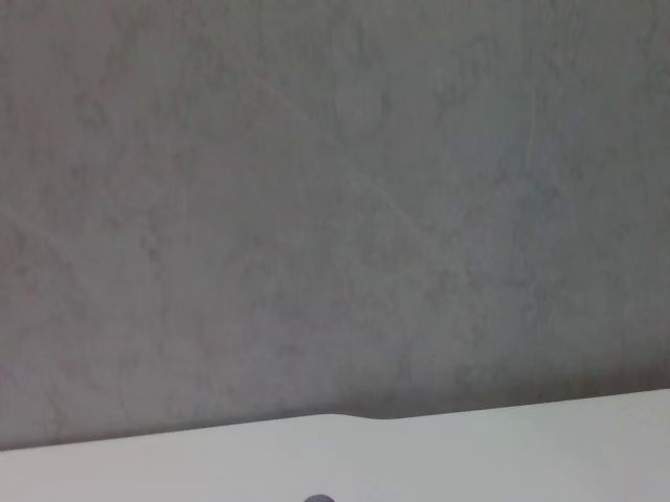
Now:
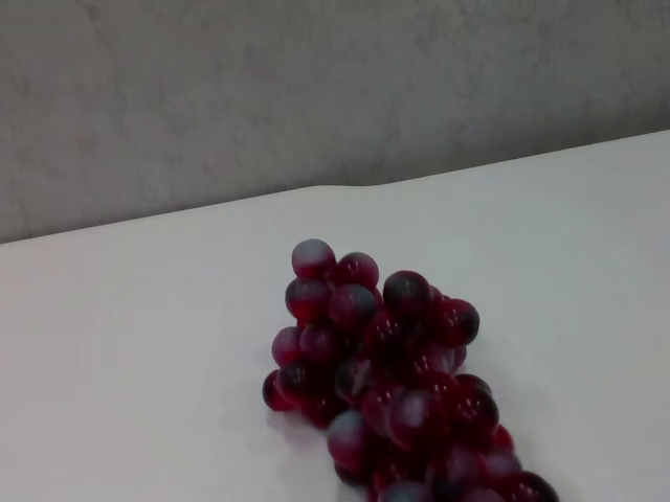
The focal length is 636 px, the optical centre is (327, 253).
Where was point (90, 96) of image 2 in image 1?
[138, 321]
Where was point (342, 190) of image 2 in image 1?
[354, 422]
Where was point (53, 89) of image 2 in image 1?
[108, 313]
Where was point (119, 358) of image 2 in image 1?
out of view
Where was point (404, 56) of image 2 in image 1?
[416, 306]
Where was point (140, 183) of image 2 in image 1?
[168, 399]
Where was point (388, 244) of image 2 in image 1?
[392, 486]
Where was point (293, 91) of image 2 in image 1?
[316, 327]
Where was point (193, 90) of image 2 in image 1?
[228, 321]
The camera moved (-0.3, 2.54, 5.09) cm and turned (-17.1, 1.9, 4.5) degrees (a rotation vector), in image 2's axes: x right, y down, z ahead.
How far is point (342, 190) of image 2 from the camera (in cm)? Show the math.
In image 1: (354, 422)
Lens distortion: small
With the camera's turn undone = (354, 422) rotated by (17.1, -1.9, -4.5) degrees = (338, 227)
Parallax in y = 227 − 190 = 37 px
Pixels from centre = 227 − 253 = -26 px
Depth = (focal length × move down − pixels from centre × move ahead) / parallax = (636 × 2.54 − (-26) × 5.09) / 37 = (1615.44 − (-132.34)) / 37 = 1747.78 / 37 = 47.2 cm
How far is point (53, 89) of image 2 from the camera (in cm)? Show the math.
In image 1: (108, 313)
Lens distortion: small
With the camera's turn undone = (108, 313) rotated by (17.1, -1.9, -4.5) degrees = (79, 139)
Parallax in y = 139 − 89 = 50 px
Pixels from centre = 139 − 253 = -114 px
Depth = (focal length × move down − pixels from centre × move ahead) / parallax = (636 × 2.54 − (-114) × 5.09) / 50 = (1615.44 − (-580.26)) / 50 = 2195.7 / 50 = 43.9 cm
